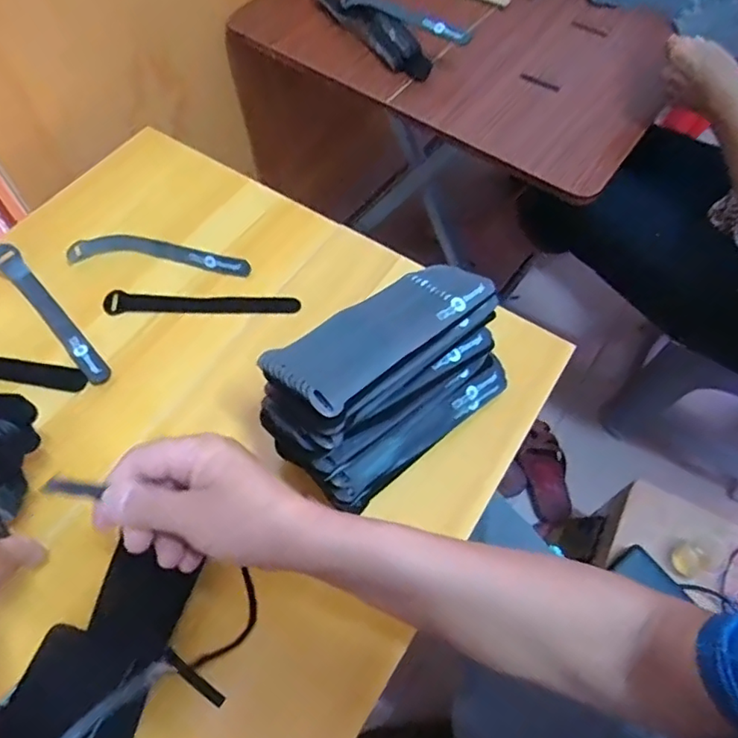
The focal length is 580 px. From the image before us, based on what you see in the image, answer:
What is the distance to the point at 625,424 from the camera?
4.611 ft

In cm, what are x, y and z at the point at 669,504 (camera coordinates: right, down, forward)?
(40.6, 18.3, 76.5)

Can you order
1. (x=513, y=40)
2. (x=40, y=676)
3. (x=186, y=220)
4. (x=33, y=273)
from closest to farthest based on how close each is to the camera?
(x=40, y=676)
(x=33, y=273)
(x=186, y=220)
(x=513, y=40)

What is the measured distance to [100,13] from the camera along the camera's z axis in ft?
2.297

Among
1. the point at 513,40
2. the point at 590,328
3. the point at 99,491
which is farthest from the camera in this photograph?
the point at 590,328

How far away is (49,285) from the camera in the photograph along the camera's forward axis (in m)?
0.614

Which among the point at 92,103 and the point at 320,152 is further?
the point at 320,152

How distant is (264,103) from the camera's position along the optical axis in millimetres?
951

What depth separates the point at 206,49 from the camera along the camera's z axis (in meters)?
0.843

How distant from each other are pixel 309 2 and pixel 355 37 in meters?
0.120

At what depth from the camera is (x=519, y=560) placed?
35.6 centimetres

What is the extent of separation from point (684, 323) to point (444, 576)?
58.8 cm

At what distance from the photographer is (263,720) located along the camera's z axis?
0.525 m

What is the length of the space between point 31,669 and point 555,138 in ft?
2.774

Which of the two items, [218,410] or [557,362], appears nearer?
[218,410]

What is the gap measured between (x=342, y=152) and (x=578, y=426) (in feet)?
2.115

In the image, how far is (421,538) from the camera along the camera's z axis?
1.175 feet

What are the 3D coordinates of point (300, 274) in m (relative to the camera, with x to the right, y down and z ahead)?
(-0.082, -0.113, 0.697)

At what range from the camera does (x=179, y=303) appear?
608 mm

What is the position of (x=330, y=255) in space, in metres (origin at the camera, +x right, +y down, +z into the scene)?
(-0.045, -0.133, 0.682)

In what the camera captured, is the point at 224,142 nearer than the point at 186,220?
No

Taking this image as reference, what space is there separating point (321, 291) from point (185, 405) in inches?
8.79

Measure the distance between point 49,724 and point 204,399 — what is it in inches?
10.88
